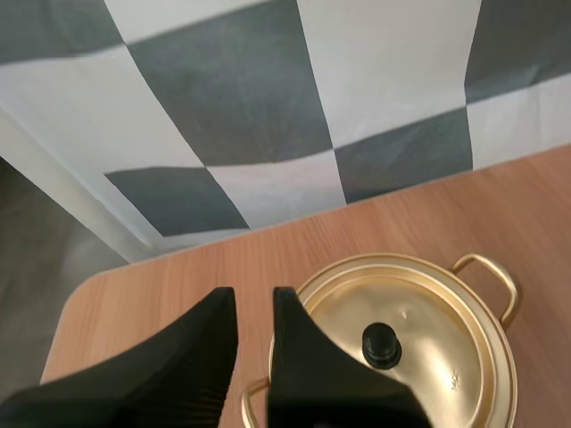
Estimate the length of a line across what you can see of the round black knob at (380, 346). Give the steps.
True size ≈ 2.5 cm
Opposite edges: (362, 346), (400, 346)
Apparent size = 400 - 362 = 38 px
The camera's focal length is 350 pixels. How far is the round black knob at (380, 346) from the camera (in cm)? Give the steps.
Distance = focal length · true size / apparent size = 350 · 2.5 / 38 = 23.0 cm
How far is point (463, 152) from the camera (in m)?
0.406
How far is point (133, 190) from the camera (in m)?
0.486
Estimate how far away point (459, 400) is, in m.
0.223
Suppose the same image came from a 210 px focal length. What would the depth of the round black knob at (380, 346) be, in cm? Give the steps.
Distance = focal length · true size / apparent size = 210 · 2.5 / 38 = 13.8 cm
